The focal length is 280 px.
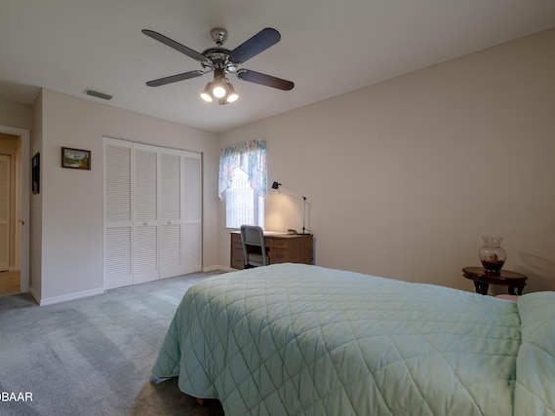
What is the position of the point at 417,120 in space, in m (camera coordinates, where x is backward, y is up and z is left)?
(-2.89, 0.90, -1.43)

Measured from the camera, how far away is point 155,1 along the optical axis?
6.07 feet

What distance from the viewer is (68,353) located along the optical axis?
6.86 ft

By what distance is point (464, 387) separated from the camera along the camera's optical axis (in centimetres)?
75

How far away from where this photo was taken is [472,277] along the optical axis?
220cm

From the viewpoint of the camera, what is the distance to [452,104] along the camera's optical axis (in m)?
2.69

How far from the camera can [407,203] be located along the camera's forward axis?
9.73 ft

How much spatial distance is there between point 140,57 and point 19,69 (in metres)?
1.36

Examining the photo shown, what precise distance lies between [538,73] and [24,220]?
230 inches

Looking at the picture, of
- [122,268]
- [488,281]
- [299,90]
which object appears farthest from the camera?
[122,268]

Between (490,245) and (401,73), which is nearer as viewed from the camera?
(490,245)

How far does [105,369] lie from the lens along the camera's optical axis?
189 centimetres

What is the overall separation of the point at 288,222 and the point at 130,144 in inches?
102

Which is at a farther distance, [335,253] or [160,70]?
[335,253]

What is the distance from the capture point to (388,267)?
309 cm

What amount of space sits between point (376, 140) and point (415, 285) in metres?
2.01

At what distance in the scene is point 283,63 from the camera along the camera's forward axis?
105 inches

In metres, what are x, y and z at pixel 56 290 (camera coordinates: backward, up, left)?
(-3.22, -1.00, 2.68)

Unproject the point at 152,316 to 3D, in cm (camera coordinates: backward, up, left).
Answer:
(-284, -113, 131)

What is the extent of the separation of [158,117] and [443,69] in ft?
12.4

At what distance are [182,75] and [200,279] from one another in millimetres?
3132

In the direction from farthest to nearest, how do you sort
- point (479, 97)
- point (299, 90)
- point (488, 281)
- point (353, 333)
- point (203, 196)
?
point (203, 196) > point (299, 90) > point (479, 97) > point (488, 281) > point (353, 333)

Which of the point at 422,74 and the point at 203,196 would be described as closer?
the point at 422,74
